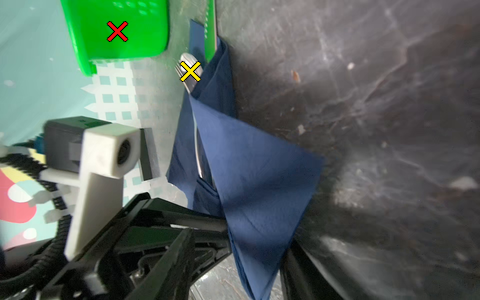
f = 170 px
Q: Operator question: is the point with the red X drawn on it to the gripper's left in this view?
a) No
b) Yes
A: b
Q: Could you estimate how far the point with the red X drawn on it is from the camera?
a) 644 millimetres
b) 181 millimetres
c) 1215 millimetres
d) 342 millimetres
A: b
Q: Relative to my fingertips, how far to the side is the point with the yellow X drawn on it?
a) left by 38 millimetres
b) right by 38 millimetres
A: a
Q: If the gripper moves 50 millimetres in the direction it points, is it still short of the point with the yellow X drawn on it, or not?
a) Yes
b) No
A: a
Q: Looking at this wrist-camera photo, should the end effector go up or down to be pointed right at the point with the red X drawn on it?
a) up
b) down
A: a
